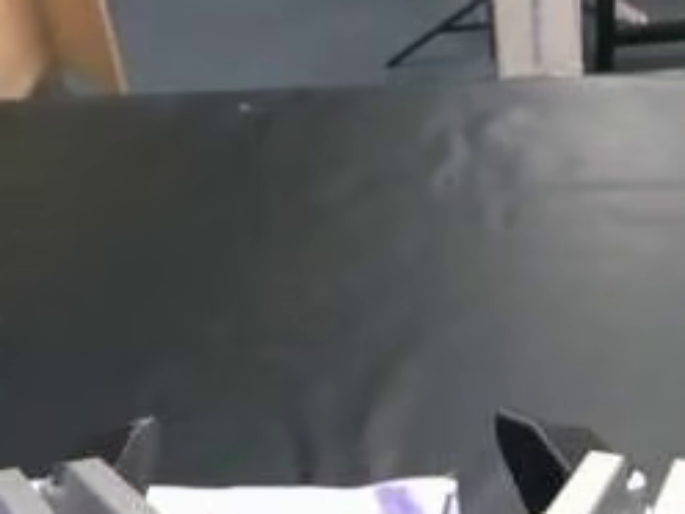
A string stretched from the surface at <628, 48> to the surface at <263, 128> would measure 206.5 centimetres.
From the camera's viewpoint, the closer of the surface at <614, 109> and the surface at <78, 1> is the surface at <614, 109>.
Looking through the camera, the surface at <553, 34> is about 124.0 centimetres away.
